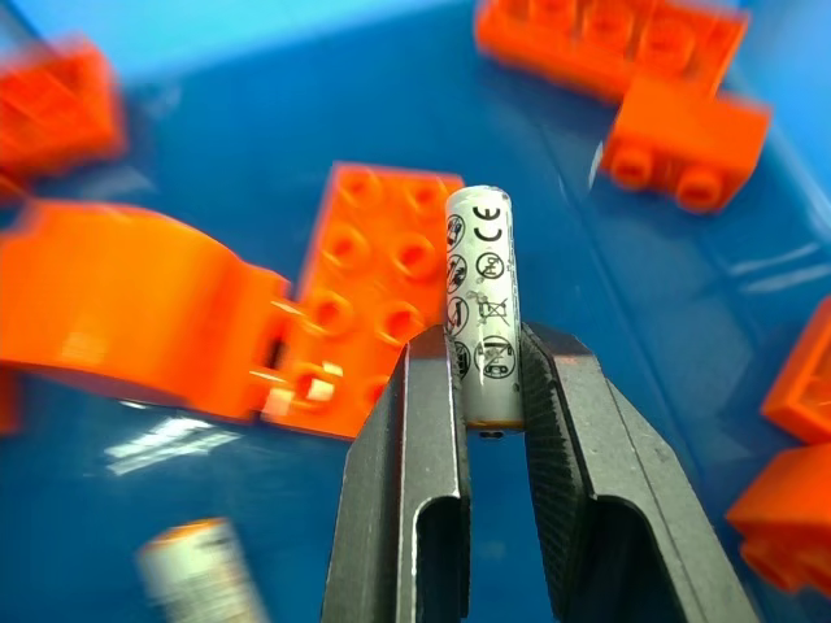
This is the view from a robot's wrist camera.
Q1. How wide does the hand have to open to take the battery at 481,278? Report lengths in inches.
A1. About 0.5 inches.

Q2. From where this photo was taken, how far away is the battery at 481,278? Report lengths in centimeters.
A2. 10.1 centimeters from the camera.

